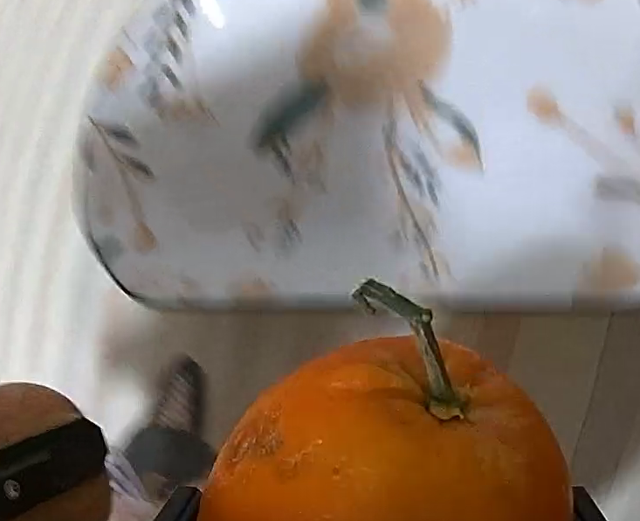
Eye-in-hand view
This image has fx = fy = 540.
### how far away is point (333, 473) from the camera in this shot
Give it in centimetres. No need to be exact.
Approx. 8 cm

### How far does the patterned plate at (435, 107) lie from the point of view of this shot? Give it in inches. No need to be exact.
Approx. 7 in

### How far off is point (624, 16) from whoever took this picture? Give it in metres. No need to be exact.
Approx. 0.15 m

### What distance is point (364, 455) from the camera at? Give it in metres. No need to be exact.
Approx. 0.08 m

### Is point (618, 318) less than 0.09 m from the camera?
No

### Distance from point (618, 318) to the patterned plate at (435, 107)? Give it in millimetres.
Approx. 89 mm

